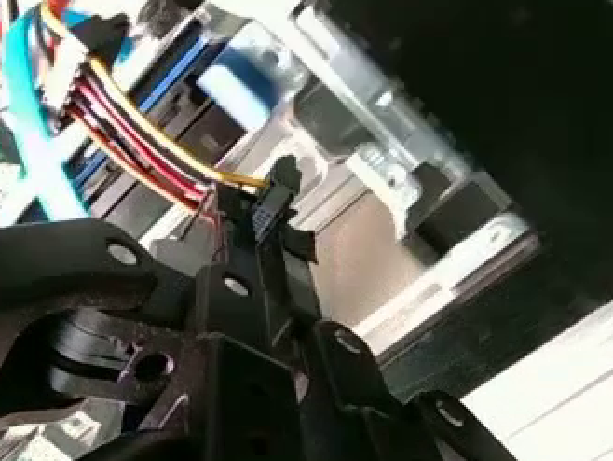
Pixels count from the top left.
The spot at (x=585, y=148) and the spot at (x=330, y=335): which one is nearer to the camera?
spot at (x=330, y=335)
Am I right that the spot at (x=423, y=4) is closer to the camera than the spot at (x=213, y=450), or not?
no
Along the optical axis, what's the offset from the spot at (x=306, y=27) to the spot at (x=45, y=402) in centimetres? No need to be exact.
-4
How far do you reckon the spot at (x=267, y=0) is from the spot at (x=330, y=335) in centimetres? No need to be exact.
6
